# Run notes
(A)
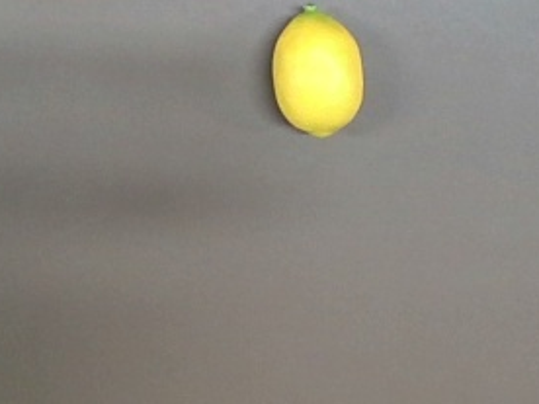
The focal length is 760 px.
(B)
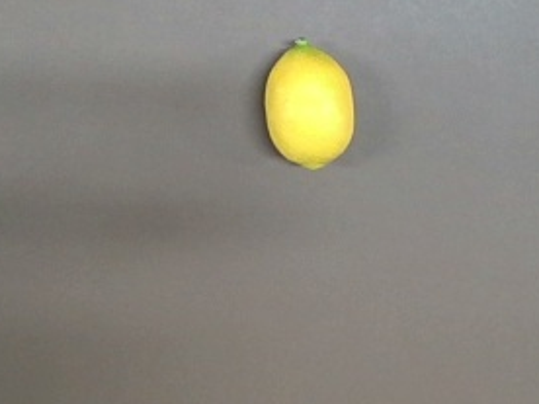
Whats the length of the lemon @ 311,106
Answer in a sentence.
It comes to about 93mm.
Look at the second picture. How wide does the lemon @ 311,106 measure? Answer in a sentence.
I'd put it at 63mm.
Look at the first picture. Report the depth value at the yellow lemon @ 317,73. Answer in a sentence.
The camera is 511mm from the yellow lemon @ 317,73.
